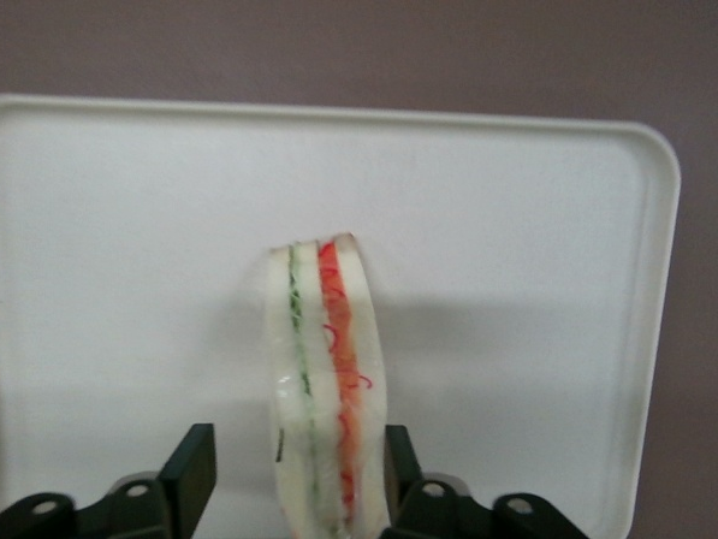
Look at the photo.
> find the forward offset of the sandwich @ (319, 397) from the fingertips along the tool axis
Around 3.6 centimetres forward.
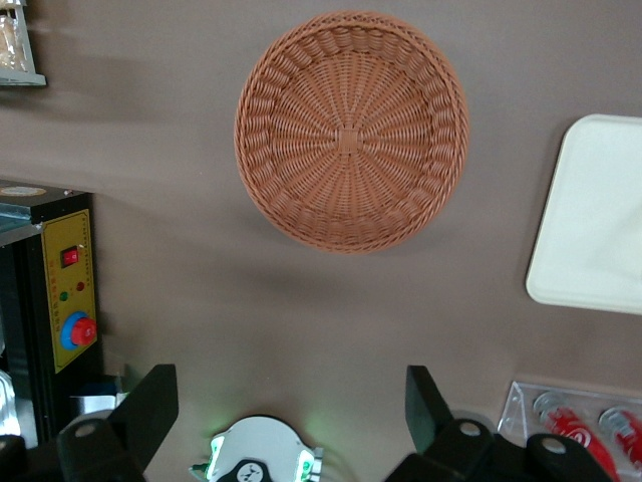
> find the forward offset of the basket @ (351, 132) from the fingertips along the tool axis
Around 38.9 centimetres forward.
